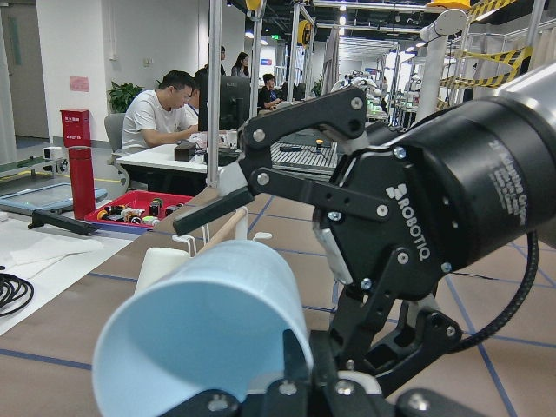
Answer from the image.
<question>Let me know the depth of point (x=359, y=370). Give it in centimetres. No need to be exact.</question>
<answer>It's roughly 19 cm from the lens.</answer>
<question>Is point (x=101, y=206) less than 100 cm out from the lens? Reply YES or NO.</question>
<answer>NO</answer>
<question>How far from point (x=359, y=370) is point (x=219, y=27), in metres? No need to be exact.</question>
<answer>Around 1.26 m, point to point.</answer>
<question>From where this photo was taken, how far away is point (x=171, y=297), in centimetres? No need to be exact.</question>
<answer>It's about 19 cm away.</answer>
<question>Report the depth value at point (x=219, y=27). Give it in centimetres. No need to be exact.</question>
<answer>Looks like 126 cm.</answer>
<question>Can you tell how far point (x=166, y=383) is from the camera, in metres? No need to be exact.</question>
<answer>Roughly 0.18 m from the viewpoint.</answer>
